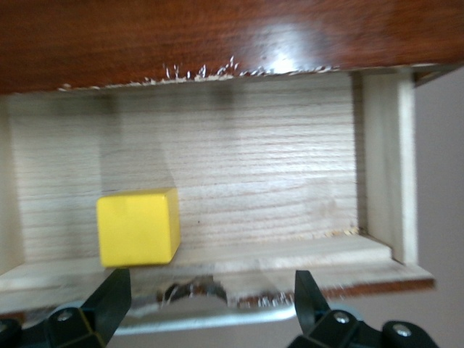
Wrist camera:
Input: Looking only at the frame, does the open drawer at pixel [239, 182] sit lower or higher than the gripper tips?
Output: higher
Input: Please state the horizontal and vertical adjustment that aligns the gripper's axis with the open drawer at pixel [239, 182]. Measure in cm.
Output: 1.7 centimetres to the right, then 4.4 centimetres up
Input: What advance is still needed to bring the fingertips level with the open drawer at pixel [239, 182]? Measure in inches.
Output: about 3.4 inches
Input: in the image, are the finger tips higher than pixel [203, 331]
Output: yes
